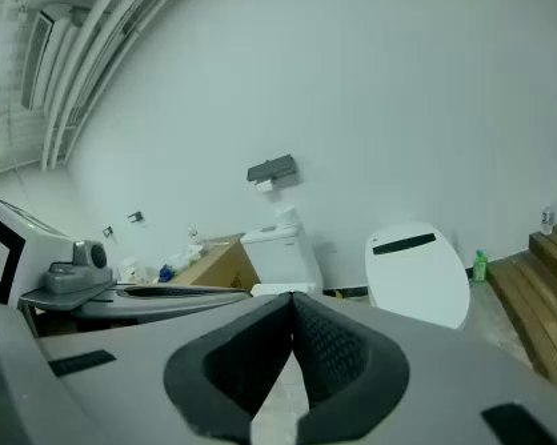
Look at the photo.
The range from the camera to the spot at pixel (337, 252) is 127 cm.
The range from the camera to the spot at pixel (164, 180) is 163 cm.
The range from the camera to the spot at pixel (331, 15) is 71 cm.
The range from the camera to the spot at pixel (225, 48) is 99 cm.
